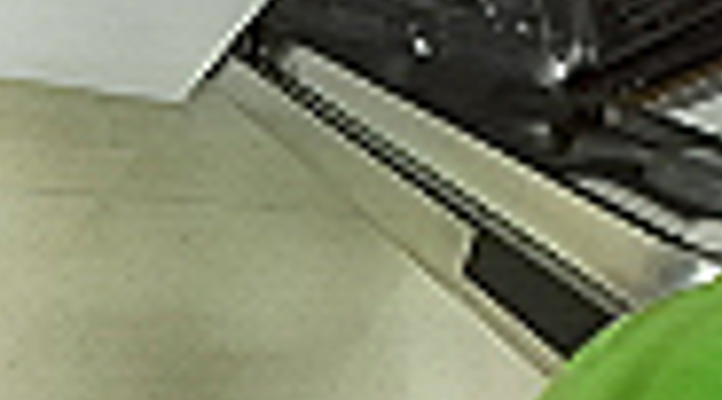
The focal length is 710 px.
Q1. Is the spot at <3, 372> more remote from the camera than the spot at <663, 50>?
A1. No

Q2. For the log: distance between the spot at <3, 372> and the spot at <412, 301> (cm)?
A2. 57.3 cm

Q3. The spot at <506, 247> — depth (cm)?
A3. 37.7 cm

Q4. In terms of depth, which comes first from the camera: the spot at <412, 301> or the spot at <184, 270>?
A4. The spot at <184, 270>

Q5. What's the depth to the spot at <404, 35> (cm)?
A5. 100.3 cm

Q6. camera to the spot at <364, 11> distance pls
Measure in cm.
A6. 97.3 cm

